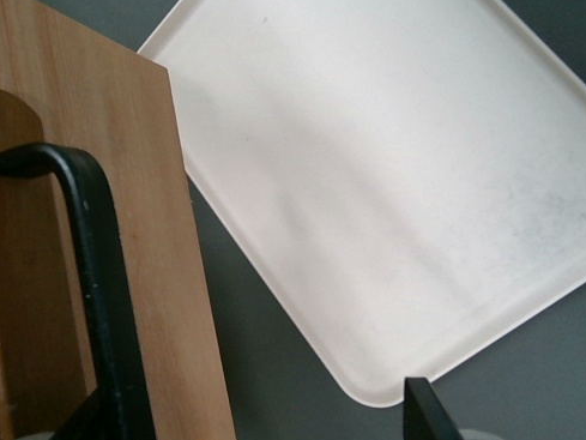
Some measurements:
Operator: How much distance lies between the spot at (550, 231) and the spot at (16, 65), point to point? Give it in mm. Return JSON.
Robot: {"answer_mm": 324}
Operator: The spot at (550, 231) vs the spot at (429, 392): is the first one nearer the camera? Return JSON.
Robot: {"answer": false}
Operator: How far is the spot at (429, 180) from me, looking through this camera? Give it in mm. Return JSON.
Robot: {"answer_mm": 348}
Operator: Which is nearer to us in this shot, the spot at (366, 434) or the spot at (16, 65)? Return JSON.
Robot: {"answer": "spot at (16, 65)"}
Operator: Say the depth of the spot at (488, 161). Give it in mm. Return JSON.
Robot: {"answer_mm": 332}
Operator: distance from camera to the spot at (375, 243)? Give it in mm. Return JSON.
Robot: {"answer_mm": 364}
Operator: Between the spot at (366, 434) and the spot at (429, 180), how far is it? Give it in mm. Return JSON.
Robot: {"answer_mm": 212}
